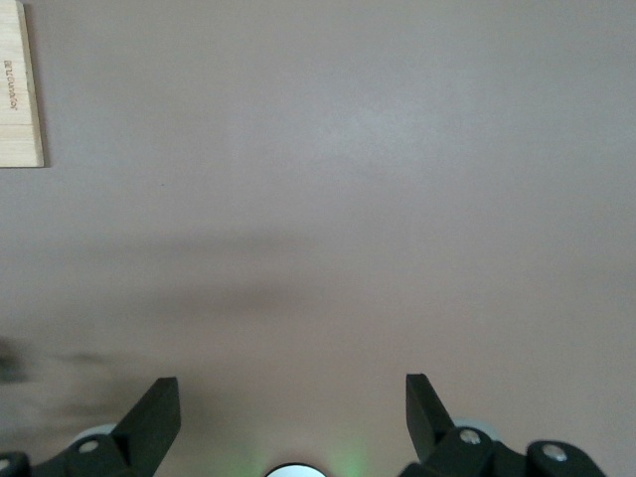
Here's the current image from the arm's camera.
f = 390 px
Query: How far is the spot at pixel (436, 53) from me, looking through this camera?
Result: about 23.4 inches
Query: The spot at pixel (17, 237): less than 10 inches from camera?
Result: no
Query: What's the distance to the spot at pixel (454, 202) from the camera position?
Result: about 25.0 inches
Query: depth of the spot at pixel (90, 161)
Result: about 24.0 inches
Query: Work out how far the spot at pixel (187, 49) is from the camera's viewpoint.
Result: about 23.1 inches
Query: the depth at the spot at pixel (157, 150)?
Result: about 24.0 inches
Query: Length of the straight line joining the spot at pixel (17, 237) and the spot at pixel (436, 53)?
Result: about 29.1 inches
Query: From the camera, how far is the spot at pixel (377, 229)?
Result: about 25.2 inches
